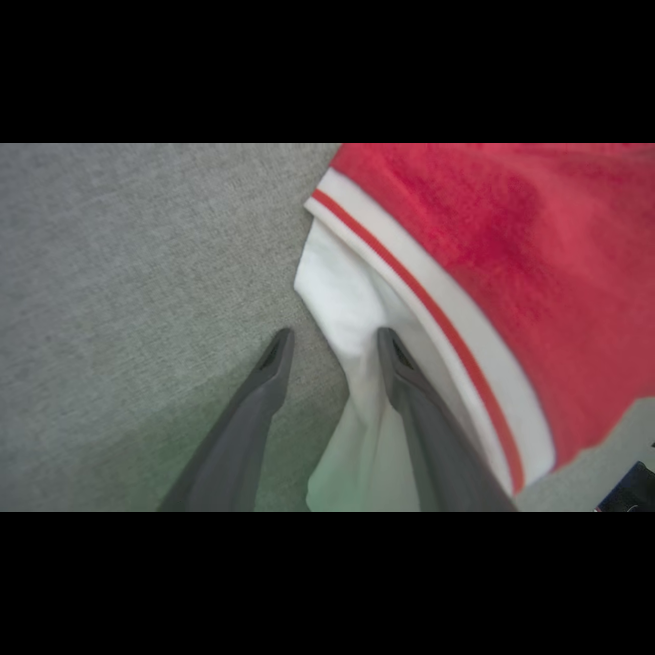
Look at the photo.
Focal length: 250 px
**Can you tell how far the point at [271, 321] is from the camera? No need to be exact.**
91 millimetres

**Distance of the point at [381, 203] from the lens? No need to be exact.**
90 millimetres

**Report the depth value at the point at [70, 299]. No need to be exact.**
78 millimetres

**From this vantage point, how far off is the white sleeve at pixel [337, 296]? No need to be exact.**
95 millimetres

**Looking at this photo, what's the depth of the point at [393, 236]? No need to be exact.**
90 millimetres

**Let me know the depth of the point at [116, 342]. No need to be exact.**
81 millimetres

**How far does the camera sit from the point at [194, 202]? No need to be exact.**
85 millimetres

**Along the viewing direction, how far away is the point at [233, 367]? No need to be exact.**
89 millimetres

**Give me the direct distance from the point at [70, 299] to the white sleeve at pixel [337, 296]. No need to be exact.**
89 millimetres

